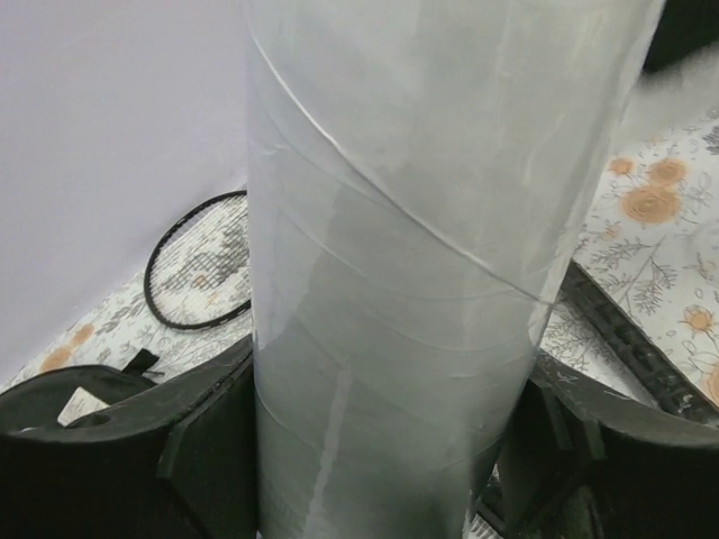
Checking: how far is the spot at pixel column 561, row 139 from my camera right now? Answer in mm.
61
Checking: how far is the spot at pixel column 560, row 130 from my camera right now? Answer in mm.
60
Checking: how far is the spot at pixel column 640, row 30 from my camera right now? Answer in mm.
59
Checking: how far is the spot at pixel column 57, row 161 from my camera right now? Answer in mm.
563
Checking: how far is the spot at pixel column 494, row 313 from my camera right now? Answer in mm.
73
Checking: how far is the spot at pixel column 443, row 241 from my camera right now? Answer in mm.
66
